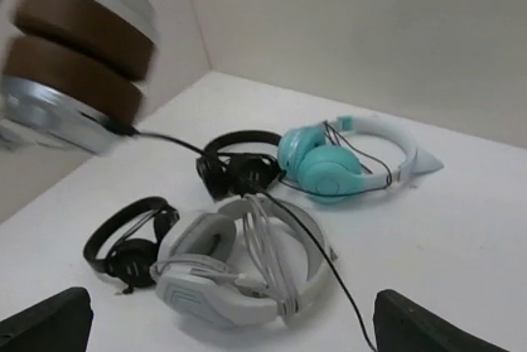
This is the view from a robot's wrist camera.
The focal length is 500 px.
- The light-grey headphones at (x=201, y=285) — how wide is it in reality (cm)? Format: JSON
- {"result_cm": 21.4}
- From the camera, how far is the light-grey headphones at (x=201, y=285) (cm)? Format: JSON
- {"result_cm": 55.2}
